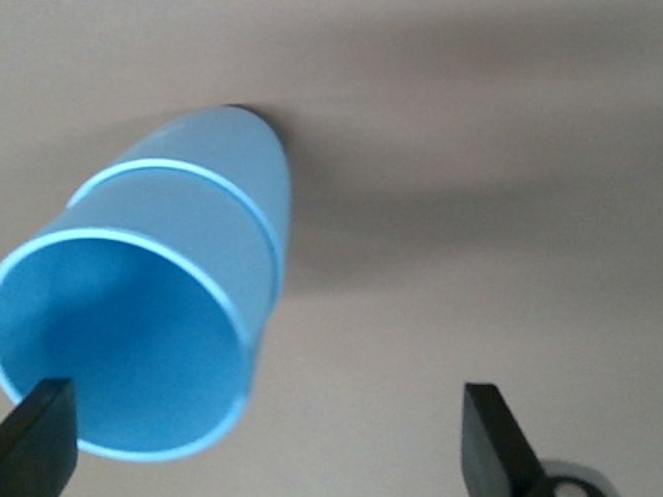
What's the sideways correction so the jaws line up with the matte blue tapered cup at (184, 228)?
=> 2.7cm left, roughly.
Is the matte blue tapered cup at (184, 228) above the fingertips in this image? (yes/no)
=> Yes.
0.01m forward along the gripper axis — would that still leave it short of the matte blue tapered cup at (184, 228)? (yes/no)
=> Yes
